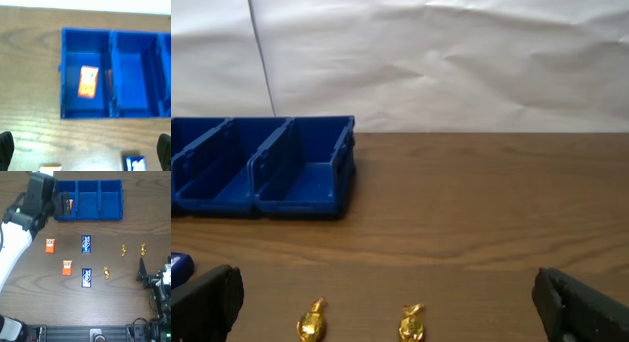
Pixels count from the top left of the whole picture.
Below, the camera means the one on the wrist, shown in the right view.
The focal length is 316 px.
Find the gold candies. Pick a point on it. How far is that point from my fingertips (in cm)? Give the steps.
Where the fingertips would meet: pixel (392, 268), depth ≈ 9.9 cm
Gold candies: pixel (311, 321), depth ≈ 26.2 cm
Forward = object depth - fingertip depth = 26.2 - 9.9 = 16.3 cm
Right of the fingertips ≈ -6.7 cm
Down from the fingertips ≈ 9.4 cm
Distance = √(forward² + right² + down²) = √(16.3² + (-6.7)² + 9.4²) = 20.0 cm
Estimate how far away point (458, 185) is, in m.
0.451
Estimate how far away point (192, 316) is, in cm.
7.3
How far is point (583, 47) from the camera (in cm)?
50.9
